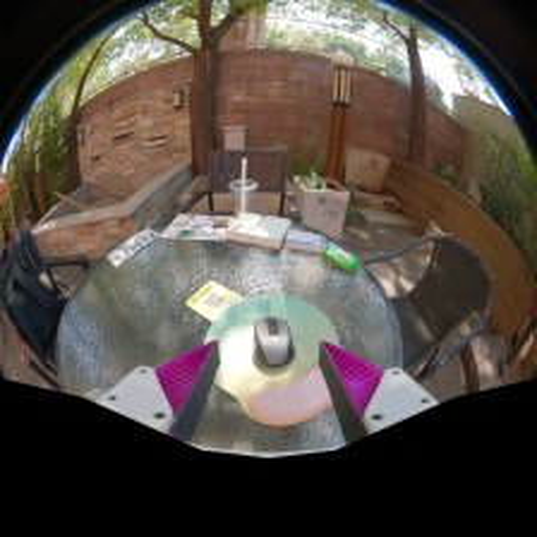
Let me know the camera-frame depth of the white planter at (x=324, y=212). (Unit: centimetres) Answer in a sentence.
The white planter at (x=324, y=212) has a depth from the camera of 179.5 centimetres.

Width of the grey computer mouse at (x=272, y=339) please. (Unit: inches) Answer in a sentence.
The true width of the grey computer mouse at (x=272, y=339) is 2.1 inches.

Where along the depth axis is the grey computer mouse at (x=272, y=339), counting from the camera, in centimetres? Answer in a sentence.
The grey computer mouse at (x=272, y=339) appears at a camera distance of 29.9 centimetres.

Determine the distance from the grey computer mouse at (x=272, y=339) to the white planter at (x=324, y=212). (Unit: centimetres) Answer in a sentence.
Going straight from the grey computer mouse at (x=272, y=339) to the white planter at (x=324, y=212) covers 168.9 centimetres.

